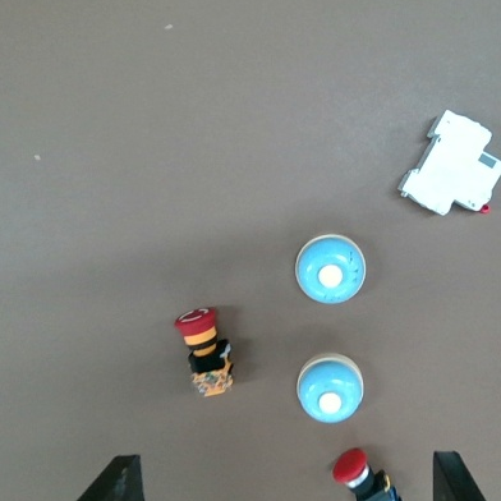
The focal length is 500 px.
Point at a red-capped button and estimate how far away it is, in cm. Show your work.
Location: (352, 462)
Edge pixels: (336, 480), (364, 452)
Size in the image = √((364 − 336)² + (480 − 452)²) = 40 px
True size ≈ 3.8 cm
Distance = focal length × true size / size in the image = 500 × 3.8 / 40 = 47.5 cm
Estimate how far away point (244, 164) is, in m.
0.444
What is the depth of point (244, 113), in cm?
43.5
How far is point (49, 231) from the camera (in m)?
0.460
